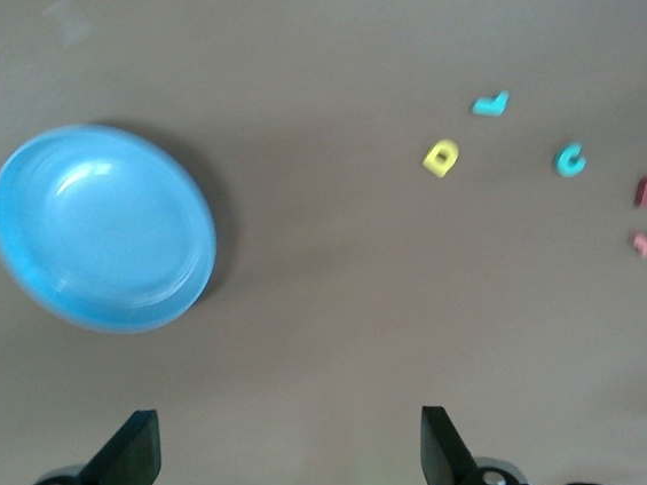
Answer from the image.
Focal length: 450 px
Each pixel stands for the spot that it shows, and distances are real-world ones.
the spot at pixel (234,294) distance from the spot at pixel (105,371):
7.2 inches
spatial distance the spot at pixel (465,251) to the spot at pixel (401,221):
2.9 inches
the spot at pixel (489,121) camera range:
15.2 inches
